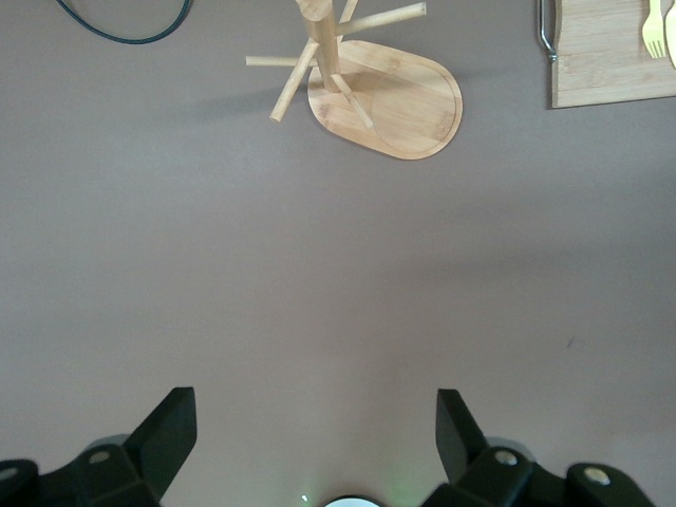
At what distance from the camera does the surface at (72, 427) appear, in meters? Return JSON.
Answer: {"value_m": 0.696}
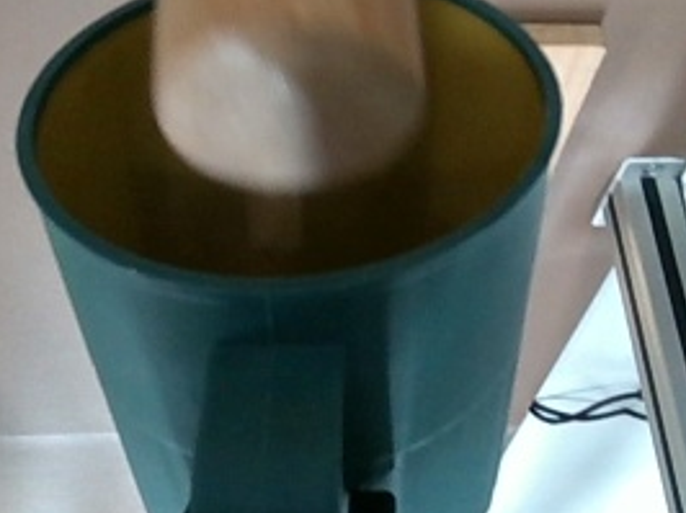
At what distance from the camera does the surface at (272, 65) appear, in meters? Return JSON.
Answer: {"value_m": 0.101}
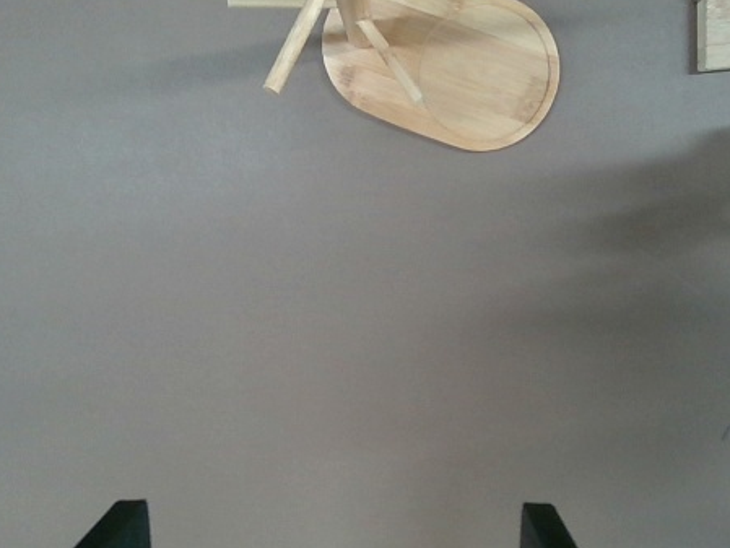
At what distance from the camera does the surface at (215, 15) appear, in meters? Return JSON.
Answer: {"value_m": 0.591}
